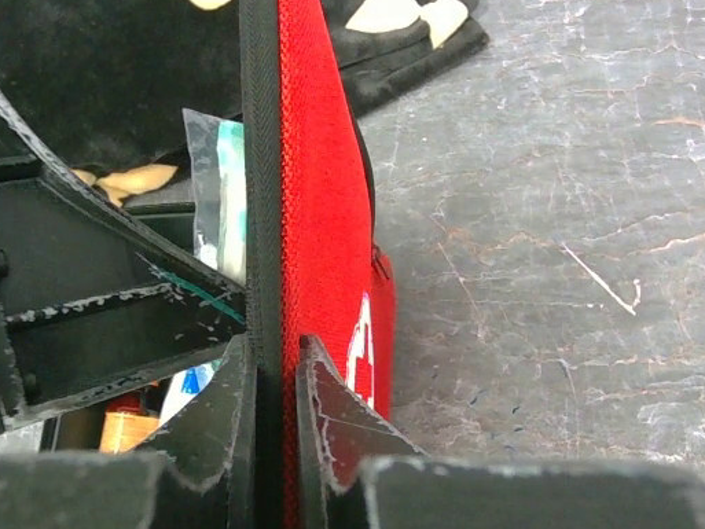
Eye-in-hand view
Query: Between pixel [674, 367] and pixel [549, 61], what's closest to the camera?
Result: pixel [674, 367]
Query: Guess how far pixel [657, 171] is from the lens. I need it in metres.
Result: 0.459
Query: need distance pixel [674, 367] to pixel [657, 171]
I need it in metres.
Result: 0.144
Query: how far away is pixel [577, 375] from the camera in this shot
I need it in metres.
Result: 0.422
Query: Find the distance between pixel [505, 187] and the camera. I need it in metres.
Result: 0.478
Query: i need the depth for pixel [25, 15]
I need it in metres.
Result: 0.405
